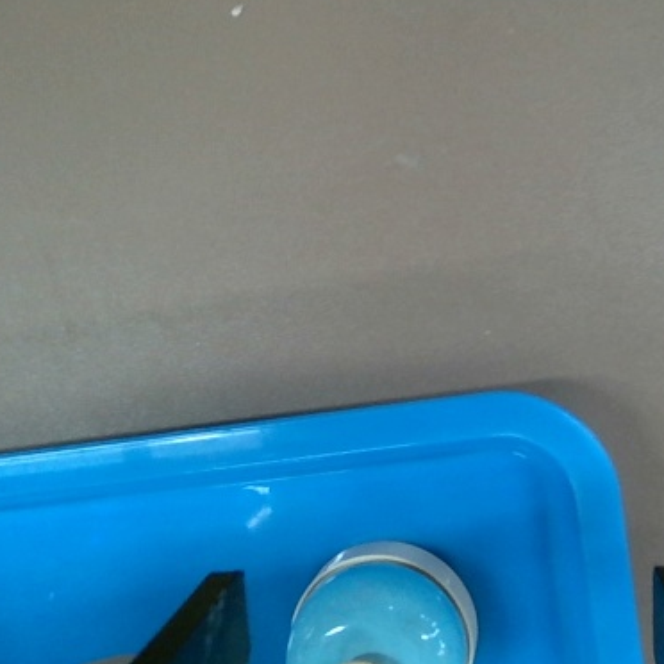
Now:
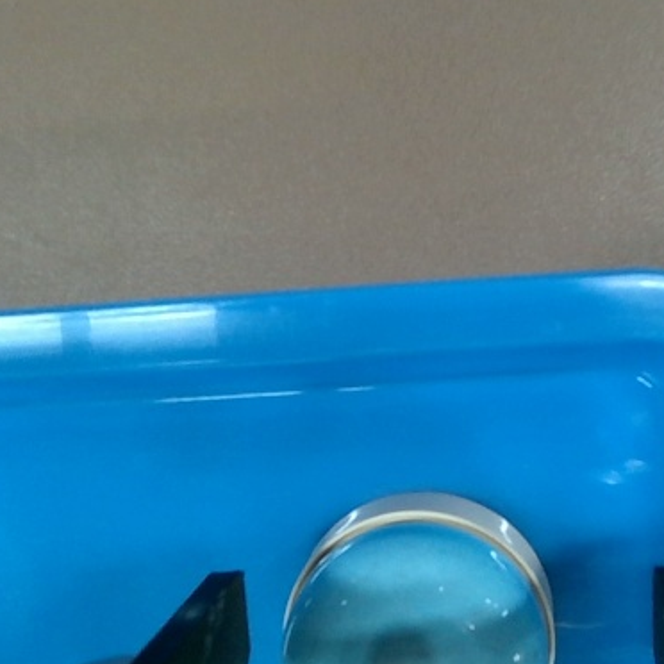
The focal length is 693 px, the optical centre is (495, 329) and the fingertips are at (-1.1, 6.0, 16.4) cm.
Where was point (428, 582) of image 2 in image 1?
[382, 602]
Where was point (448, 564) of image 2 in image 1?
[394, 591]
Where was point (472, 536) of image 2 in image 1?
[410, 570]
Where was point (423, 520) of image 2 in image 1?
[381, 561]
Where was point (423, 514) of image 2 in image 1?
[382, 557]
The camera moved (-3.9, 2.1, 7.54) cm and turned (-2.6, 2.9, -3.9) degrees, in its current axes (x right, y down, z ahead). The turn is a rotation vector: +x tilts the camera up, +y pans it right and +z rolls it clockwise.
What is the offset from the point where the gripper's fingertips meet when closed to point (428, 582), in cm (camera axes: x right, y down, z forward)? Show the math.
In image 1: (382, 602)
Lens distortion: small
Corrected for the turn = (382, 602) rotated by (2.6, -2.9, 3.9) degrees = (331, 559)
Shift in x = 331 - 428 = -97 px
Pixels from centre = 331 - 495 = -164 px
Depth = (focal length · move right - pixels from centre · move ahead) / shift = (693 · (-3.9) - (-164) · 7.54) / (-97) = (-2702.7 - (-1236.56)) / (-97) = -1466.14 / (-97) = 15.1 cm
Right of the camera = (x - centre x) · depth / focal length = (428 - 495) · 15.1 / 693 = -1.5 cm
Down from the camera = (y - centre y) · depth / focal length = (582 - 329) · 15.1 / 693 = 5.5 cm
Offset = (right, down, depth) - fingertips = (-1.5, 5.5, 15.1) - (-1.1, 6.0, 16.4) = (-0.4, -0.5, -1.3) cm
Between the fingers? yes
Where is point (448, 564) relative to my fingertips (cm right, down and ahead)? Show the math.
In image 1: (394, 591)
Lens distortion: small
Corrected for the turn = (394, 591) rotated by (2.6, -2.9, 3.9) degrees = (343, 549)
Shift in x = 343 - 448 = -105 px
Pixels from centre = 343 - 495 = -152 px
Depth = (focal length · move right - pixels from centre · move ahead) / shift = (693 · (-3.9) - (-152) · 7.54) / (-105) = (-2702.7 - (-1146.08)) / (-105) = -1556.62 / (-105) = 14.8 cm
Right of the camera = (x - centre x) · depth / focal length = (448 - 495) · 14.8 / 693 = -1.0 cm
Down from the camera = (y - centre y) · depth / focal length = (564 - 329) · 14.8 / 693 = 5.0 cm
Offset = (right, down, depth) - fingertips = (-1.0, 5.0, 14.8) - (-1.1, 6.0, 16.4) = (0.1, -1.0, -1.6) cm
Between the fingers? maybe
